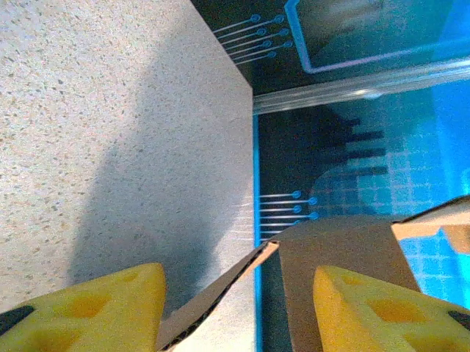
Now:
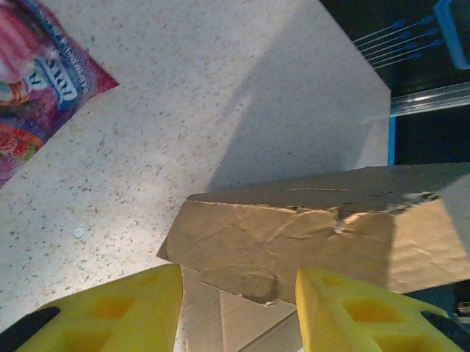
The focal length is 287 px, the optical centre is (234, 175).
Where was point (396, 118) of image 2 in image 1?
[258, 117]
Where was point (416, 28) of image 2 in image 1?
[270, 25]
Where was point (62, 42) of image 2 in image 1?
out of view
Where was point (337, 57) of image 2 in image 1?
[197, 45]
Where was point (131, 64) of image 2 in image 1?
out of view
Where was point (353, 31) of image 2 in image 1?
[213, 20]
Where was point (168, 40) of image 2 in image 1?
out of view
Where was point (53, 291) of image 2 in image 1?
out of view
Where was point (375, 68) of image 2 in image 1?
[237, 64]
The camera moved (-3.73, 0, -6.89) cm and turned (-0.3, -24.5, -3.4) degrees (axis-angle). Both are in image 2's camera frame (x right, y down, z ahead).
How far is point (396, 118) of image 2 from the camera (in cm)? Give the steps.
In image 1: (258, 117)
Lens distortion: small
With the camera's turn undone = (258, 117) rotated by (0.3, 24.5, 3.4) degrees = (399, 113)
Shift in y = 113 - 118 = -5 px, too small to triangulate
Estimated depth ~ 76.5 cm
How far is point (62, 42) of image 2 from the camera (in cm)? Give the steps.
In image 1: out of view, so can't triangulate
Estimated depth ~ 18.5 cm
